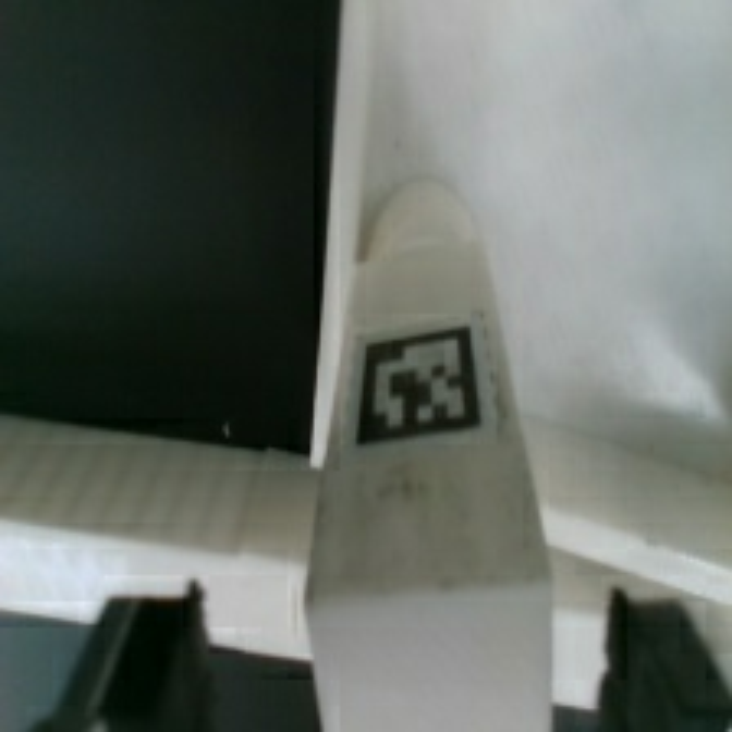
[INFO] 3D dist the point at <37, 102> to the point at <37, 236>: 0.024 m.
[INFO] distance from camera to the point at <116, 321>: 0.162 m.
[INFO] 3D dist the point at <116, 321> to the point at <550, 214>: 0.131 m.
[INFO] the point at <37, 236> depth from viewpoint: 0.156 m.
[INFO] distance from camera to the point at <678, 400>: 0.152 m.
[INFO] the point at <602, 589> → the point at <678, 400> length: 0.039 m.
